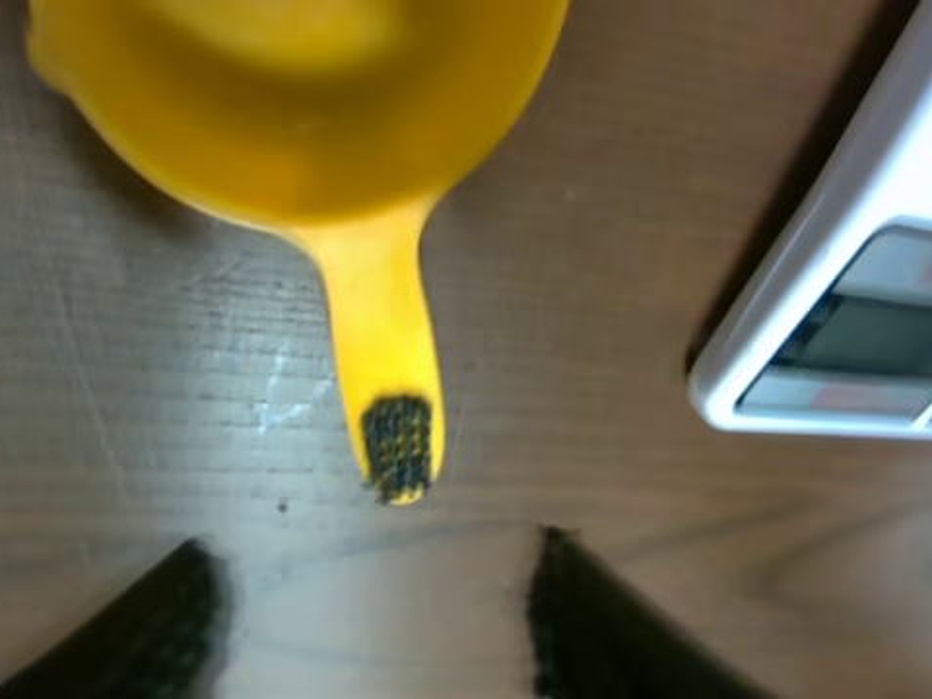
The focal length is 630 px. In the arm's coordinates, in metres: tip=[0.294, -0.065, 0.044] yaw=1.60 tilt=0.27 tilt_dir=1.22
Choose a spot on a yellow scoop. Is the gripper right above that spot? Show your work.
Yellow scoop: at (303, 113)
Where the gripper would land: (313, 369)
Gap right in the image: about -0.001 m
Gap up in the image: about 0.057 m
Image right, in the arm's axes = (cos(yaw), sin(yaw)) = (cos(1.60), sin(1.60)) = (-0.029, 1.000)
Image up, in the arm's axes = (-sin(yaw), cos(yaw)) = (-1.000, -0.029)
Move = gap right * image right + gap up * image up = -0.001 * (-0.029, 1.000) + 0.057 * (-1.000, -0.029) = (-0.057, -0.003) m
Target = tip + move = (0.294, -0.065) + (-0.057, -0.003) = (0.237, -0.068) m
Distance to move = sqrt((-0.057)^2 + (-0.003)^2) = 0.057 m
Lined up (within 0.02 m)? 0.057 >= 0.02, so no
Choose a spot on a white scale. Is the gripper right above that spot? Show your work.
White scale: at (851, 348)
Where the gripper would land: (313, 369)
Gap right in the image: about 0.129 m
Gap up in the image: about 0.001 m
Image right, in the arm's axes = (cos(yaw), sin(yaw)) = (cos(1.60), sin(1.60)) = (-0.029, 1.000)
Image up, in the arm's axes = (-sin(yaw), cos(yaw)) = (-1.000, -0.029)
Move = gap right * image right + gap up * image up = 0.129 * (-0.029, 1.000) + 0.001 * (-1.000, -0.029) = (-0.005, 0.129) m
Target = tip + move = (0.294, -0.065) + (-0.005, 0.129) = (0.289, 0.064) m
Distance to move = sqrt((-0.005)^2 + 0.129^2) = 0.129 m
Lined up (within 0.02 m)? 0.129 >= 0.02, so no
